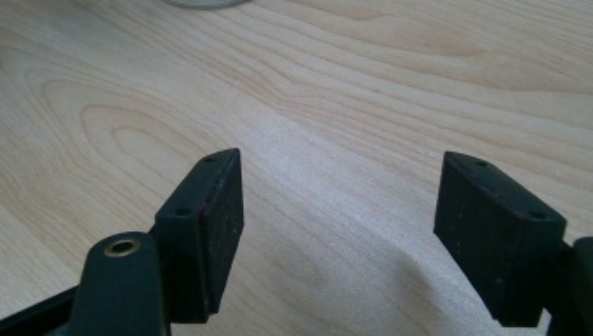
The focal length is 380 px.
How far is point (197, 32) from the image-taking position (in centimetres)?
19.1

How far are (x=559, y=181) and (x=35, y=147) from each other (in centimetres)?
19.8

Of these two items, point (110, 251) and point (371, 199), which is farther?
point (371, 199)

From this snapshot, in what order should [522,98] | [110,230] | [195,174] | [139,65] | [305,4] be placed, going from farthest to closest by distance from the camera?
[305,4], [139,65], [522,98], [110,230], [195,174]

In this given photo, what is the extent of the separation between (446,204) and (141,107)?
0.13 m

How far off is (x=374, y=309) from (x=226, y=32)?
146mm

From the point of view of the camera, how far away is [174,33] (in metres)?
0.19

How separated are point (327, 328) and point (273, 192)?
0.05 meters

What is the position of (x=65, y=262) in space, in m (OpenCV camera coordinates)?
(-0.075, 0.030, 0.124)

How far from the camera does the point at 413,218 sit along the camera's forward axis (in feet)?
0.41

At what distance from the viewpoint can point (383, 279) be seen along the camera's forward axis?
0.11 m

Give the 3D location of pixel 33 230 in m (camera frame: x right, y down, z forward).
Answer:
(-0.090, 0.021, 0.132)

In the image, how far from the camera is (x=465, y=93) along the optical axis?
156 millimetres

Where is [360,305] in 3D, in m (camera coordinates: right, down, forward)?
(0.019, 0.040, 0.110)

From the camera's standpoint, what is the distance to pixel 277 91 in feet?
0.53

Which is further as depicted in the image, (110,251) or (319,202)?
(319,202)

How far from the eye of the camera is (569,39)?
6.74 inches

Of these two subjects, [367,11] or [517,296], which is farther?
[367,11]

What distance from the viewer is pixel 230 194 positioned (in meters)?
0.09

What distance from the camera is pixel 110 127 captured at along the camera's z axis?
6.18 inches

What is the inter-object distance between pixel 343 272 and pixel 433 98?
0.275 feet

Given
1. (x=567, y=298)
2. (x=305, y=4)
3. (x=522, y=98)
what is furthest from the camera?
(x=305, y=4)

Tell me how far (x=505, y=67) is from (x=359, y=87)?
6.6cm
